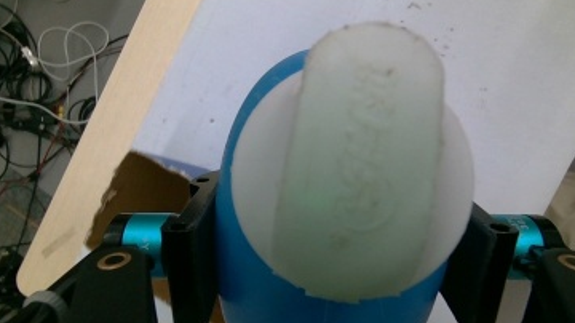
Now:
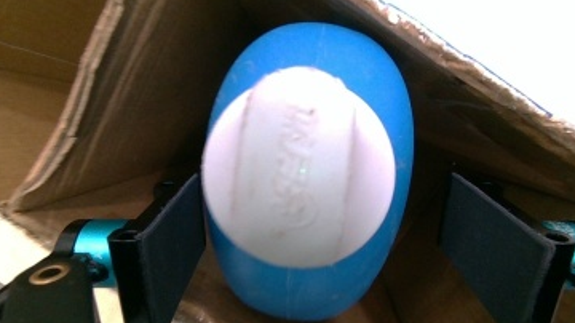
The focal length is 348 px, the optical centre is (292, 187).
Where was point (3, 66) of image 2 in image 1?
hidden
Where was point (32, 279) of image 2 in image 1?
on the gripper
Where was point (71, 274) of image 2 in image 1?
on the gripper
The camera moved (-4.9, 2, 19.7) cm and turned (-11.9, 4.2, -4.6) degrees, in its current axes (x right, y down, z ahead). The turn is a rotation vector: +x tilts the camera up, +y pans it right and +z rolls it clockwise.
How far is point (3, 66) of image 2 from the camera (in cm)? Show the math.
Match in image 1: hidden, so can't triangulate
Depth ≈ 17.8 cm
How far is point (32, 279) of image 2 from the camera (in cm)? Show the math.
Match in image 1: it moves with the camera, so can't triangulate
Depth ≈ 6.0 cm
